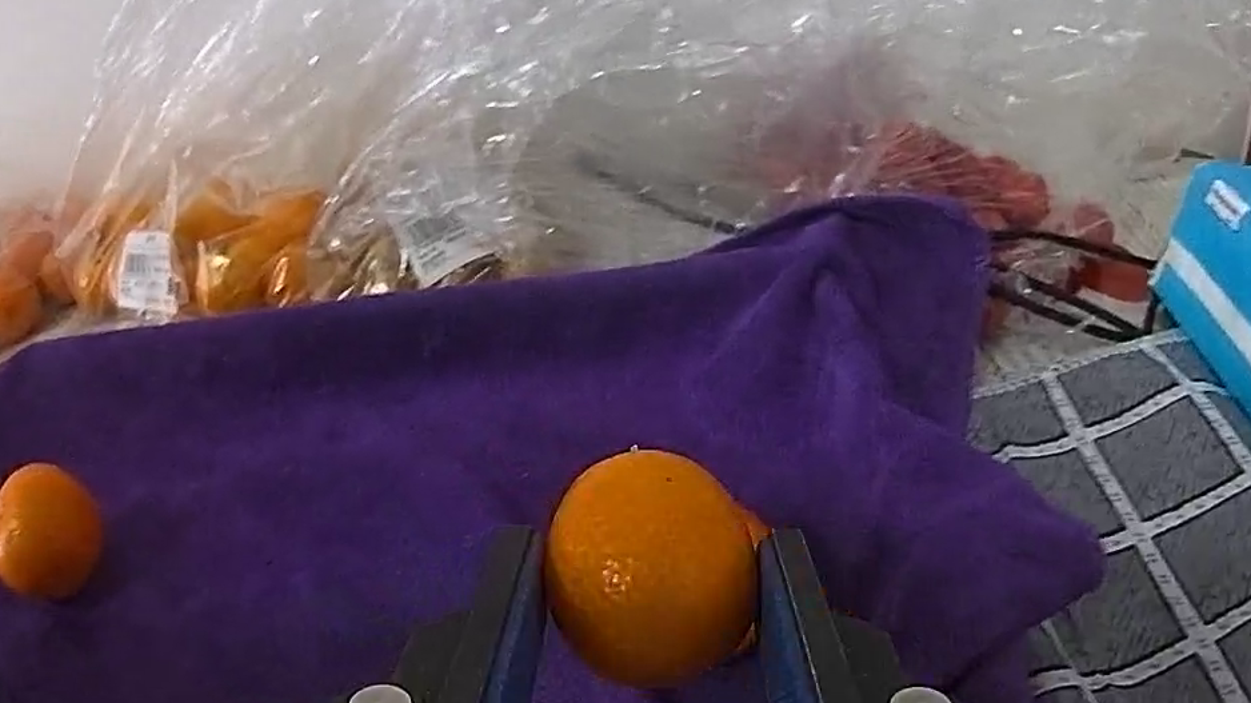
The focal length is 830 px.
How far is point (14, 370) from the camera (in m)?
0.259
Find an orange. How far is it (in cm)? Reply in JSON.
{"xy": [652, 587], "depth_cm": 10.6}
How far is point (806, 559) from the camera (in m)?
0.104
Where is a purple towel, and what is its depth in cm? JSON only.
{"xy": [304, 479], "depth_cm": 24.6}
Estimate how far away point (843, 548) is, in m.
0.196
